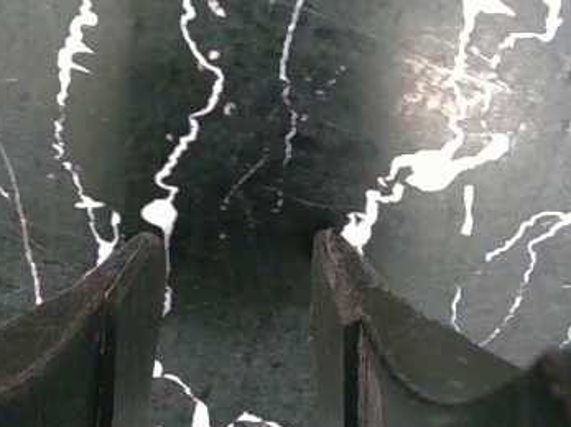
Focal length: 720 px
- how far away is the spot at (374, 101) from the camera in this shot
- I'd say 13.7 centimeters.
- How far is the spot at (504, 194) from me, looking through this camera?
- 14.6 centimeters.
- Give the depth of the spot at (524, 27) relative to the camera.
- About 13.0 centimeters.
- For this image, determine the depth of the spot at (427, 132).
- Maybe 14.0 centimeters.
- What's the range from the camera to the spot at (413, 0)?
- Somewhere near 12.8 centimeters.
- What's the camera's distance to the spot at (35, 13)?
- That's 13.0 centimeters.
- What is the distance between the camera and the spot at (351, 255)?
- The camera is 13.0 centimeters from the spot at (351, 255).
